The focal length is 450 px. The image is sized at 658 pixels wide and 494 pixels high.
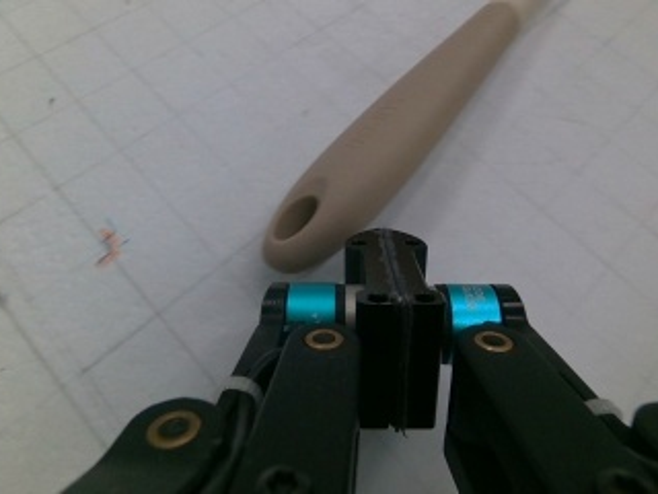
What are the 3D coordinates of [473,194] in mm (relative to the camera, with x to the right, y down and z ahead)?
(43, -16, 131)

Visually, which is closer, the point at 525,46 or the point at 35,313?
the point at 35,313

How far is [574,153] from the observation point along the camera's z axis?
0.140m

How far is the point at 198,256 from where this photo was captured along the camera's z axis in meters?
0.118

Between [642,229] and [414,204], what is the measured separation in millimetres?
69

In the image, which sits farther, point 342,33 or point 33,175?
point 342,33

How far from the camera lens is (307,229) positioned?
9.5 centimetres

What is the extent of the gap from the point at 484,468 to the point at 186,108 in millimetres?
124

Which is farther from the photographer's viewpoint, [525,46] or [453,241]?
[525,46]

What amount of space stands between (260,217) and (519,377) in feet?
0.266

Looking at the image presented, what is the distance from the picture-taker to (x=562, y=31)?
0.165 metres

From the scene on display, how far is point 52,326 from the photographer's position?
0.108 m

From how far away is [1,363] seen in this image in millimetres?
104

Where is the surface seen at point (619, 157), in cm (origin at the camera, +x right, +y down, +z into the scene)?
(9.4, -2.9, 14.1)

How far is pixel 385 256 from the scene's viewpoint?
3.51 inches

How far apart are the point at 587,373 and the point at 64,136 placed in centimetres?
15.7

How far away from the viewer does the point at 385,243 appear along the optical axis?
0.094 m

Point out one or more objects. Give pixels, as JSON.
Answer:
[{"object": "spatula handle", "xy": [397, 134]}]
